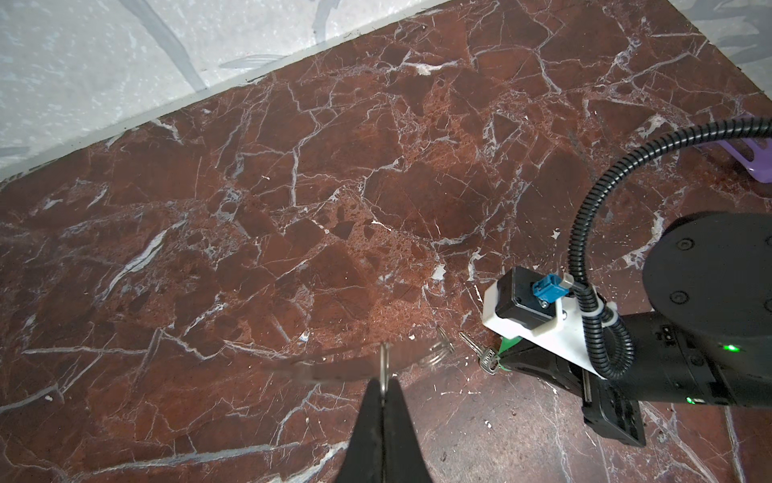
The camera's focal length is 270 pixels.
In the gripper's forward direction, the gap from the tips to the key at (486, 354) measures 15.7 cm.
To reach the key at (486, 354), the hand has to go right.
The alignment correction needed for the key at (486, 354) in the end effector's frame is 11.8 cm right and 15.8 cm down.
